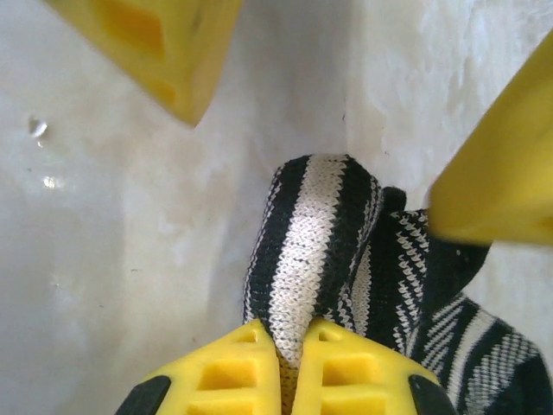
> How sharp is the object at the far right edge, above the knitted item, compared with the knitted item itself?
Blurrier, out of focus
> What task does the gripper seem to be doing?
It seems to be gripping or picking up a striped knitted item that looks like a sock.
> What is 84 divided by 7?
84 divided by 7 is 12.
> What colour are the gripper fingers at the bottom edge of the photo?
Yellow
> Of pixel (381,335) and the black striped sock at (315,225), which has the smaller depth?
The black striped sock at (315,225)
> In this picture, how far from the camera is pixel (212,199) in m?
0.103m
